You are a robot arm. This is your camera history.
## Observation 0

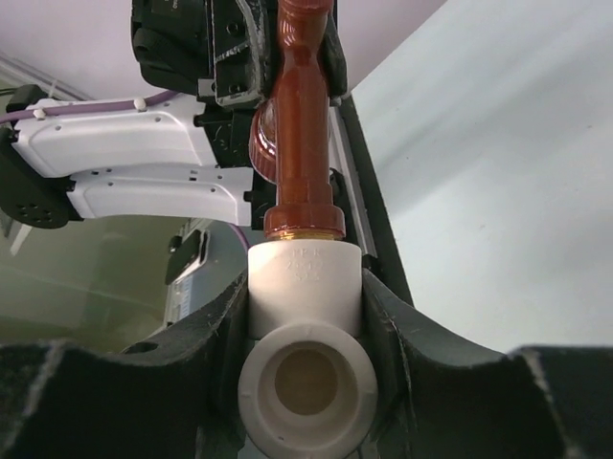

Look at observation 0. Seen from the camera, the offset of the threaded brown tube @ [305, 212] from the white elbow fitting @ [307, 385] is 0.0 inches to the left, 1.8 inches up and 0.9 inches forward.
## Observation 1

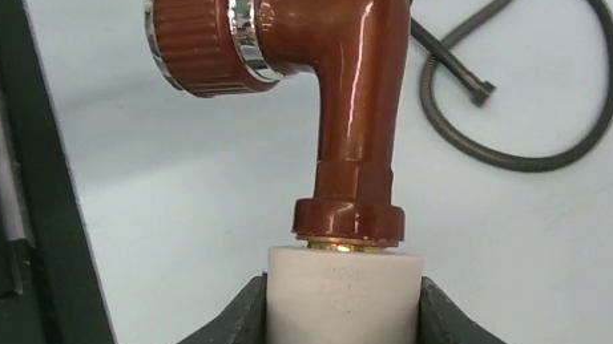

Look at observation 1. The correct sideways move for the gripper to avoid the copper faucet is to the right.
